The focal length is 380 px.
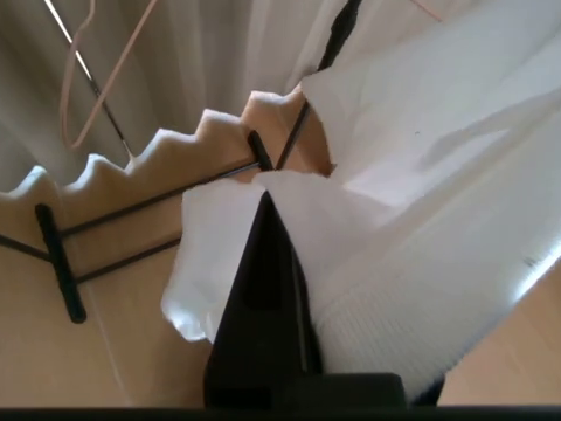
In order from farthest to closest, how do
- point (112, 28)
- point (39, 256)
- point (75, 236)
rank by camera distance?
point (75, 236) → point (39, 256) → point (112, 28)

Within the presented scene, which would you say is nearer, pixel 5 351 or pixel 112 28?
pixel 112 28

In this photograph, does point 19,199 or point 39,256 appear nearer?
point 39,256

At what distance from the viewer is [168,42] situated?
91.2 cm

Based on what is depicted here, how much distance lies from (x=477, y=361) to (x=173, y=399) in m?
1.048

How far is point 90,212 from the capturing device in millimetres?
1283

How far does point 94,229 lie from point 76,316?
283 millimetres

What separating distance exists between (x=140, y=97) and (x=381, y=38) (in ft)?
2.821

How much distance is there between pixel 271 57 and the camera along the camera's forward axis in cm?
118.9

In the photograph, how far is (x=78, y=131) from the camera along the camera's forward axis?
3.507 ft

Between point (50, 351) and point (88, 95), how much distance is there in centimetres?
79.4

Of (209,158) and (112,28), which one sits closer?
(112,28)

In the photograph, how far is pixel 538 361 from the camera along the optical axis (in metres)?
1.401

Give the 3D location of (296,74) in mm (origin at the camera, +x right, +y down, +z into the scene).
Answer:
(53, -487, 1364)

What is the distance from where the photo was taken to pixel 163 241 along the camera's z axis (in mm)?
1295

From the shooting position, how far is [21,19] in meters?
0.677

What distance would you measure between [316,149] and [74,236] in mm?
914

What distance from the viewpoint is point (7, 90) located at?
2.698ft

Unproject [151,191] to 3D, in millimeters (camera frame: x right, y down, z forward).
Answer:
(-457, -69, 1335)

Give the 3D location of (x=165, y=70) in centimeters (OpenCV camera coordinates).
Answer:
(-30.7, -37.2, 100.5)

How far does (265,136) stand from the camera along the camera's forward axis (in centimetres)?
146.4

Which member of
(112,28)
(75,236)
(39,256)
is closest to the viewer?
(112,28)

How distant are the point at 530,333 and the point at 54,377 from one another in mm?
1637
